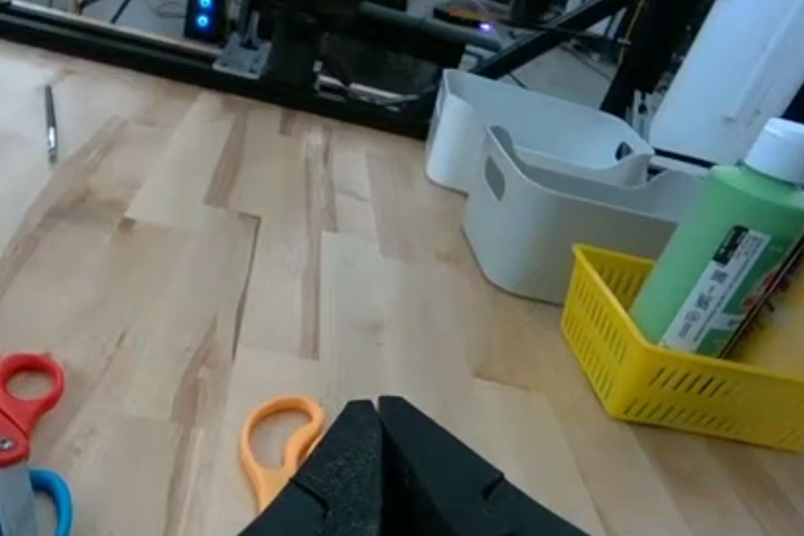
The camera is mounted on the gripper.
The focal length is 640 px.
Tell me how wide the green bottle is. 4.8 cm
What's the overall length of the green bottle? 11.5 cm
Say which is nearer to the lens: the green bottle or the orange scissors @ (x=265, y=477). The orange scissors
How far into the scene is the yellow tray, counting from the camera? 33.0 cm
